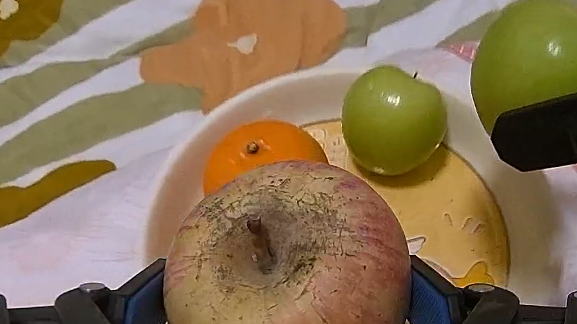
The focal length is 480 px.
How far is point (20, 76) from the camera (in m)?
0.64
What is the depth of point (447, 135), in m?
0.26
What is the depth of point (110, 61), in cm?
64.8
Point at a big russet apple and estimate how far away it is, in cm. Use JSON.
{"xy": [287, 275], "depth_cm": 11.3}
